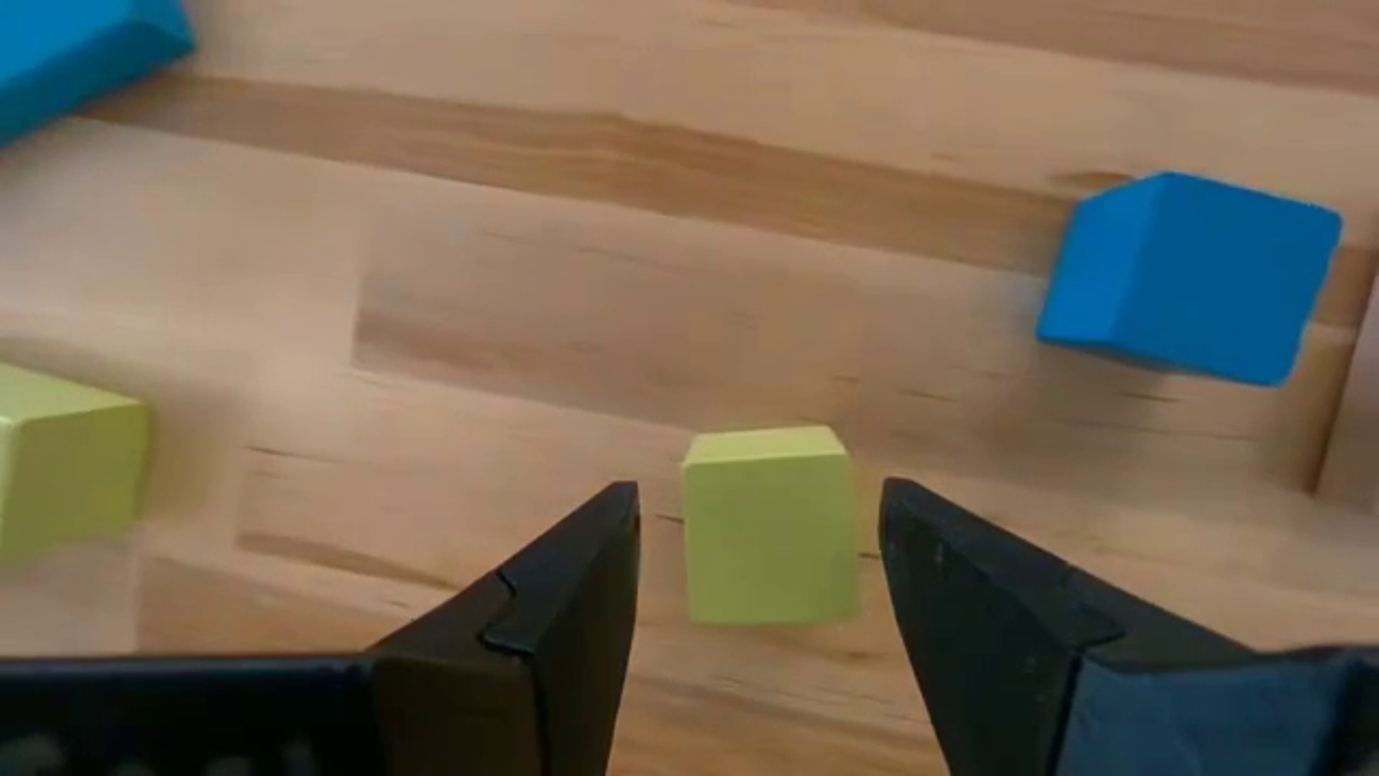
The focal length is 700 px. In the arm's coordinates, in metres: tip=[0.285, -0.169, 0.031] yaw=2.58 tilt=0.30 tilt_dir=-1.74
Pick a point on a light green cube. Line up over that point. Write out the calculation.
Light green cube: at (768, 548)
Going straight down, the gripper lands at: (773, 491)
Gap right in the image ≈ -0.001 m
Gap up in the image ≈ -0.010 m
Image right, in the arm's axes = (cos(yaw), sin(yaw)) = (cos(2.58), sin(2.58)) = (-0.846, 0.533)
Image up, in the arm's axes = (-sin(yaw), cos(yaw)) = (-0.533, -0.846)
Move = gap right × image right + gap up × image up = -0.001 × (-0.846, 0.533) + (-0.010) × (-0.533, -0.846) = (0.006, 0.008) m
Target = tip + move = (0.285, -0.169) + (0.006, 0.008) = (0.291, -0.161) m
Distance to move = √(0.006² + 0.008²) = 0.010 m
Lined up before the move (within 0.02 m)? 0.010 < 0.02, so yes
